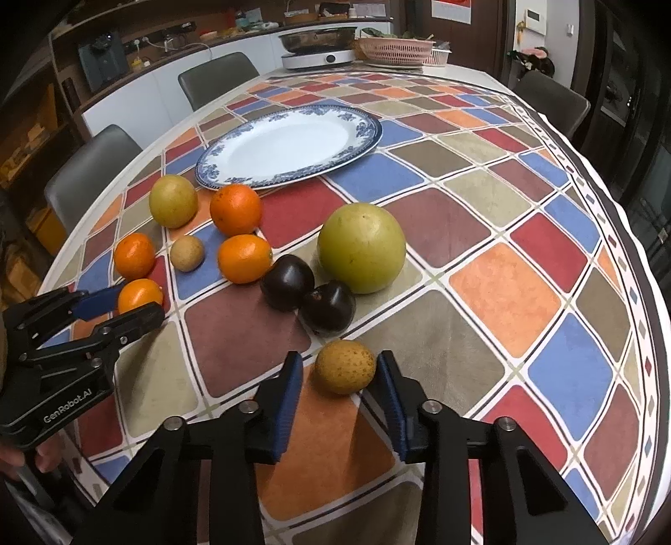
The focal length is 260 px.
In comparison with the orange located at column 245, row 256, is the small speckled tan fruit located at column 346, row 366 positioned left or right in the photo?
Right

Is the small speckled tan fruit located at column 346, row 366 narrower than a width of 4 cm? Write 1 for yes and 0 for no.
1

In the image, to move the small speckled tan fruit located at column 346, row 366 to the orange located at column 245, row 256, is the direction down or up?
Up

